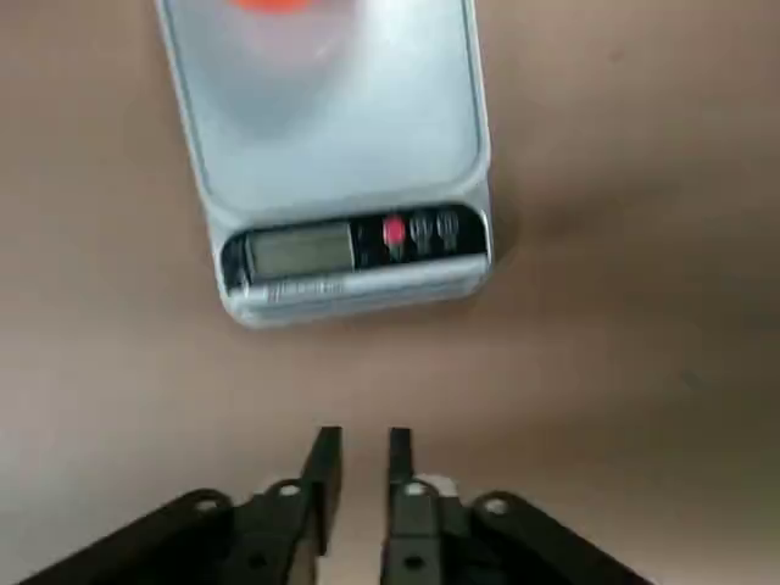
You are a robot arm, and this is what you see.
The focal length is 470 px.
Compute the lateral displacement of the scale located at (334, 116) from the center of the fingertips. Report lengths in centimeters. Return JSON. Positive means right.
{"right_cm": -2.1}
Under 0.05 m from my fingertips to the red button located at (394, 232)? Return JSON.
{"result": false}
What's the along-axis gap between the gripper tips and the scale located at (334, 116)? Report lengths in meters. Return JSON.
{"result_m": 0.087}
